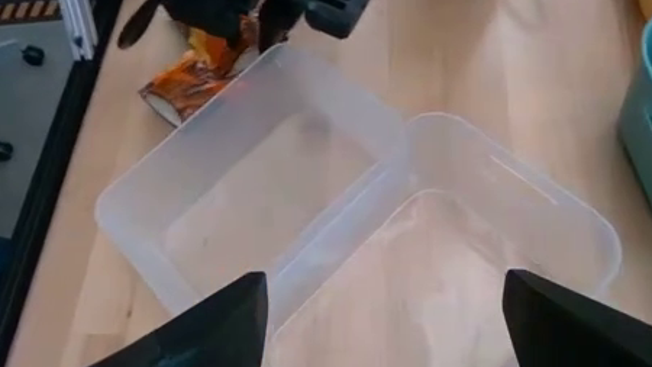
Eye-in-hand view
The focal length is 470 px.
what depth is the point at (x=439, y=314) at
~30.7 centimetres.

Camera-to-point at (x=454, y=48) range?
~40.2 centimetres.

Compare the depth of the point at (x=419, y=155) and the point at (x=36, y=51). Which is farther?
The point at (x=36, y=51).

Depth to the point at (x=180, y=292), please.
~34.3 centimetres.

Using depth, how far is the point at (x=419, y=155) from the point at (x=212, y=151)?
~16.3 centimetres.

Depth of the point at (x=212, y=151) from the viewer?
~37.9 centimetres.

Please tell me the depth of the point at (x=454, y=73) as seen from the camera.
~39.0 centimetres.

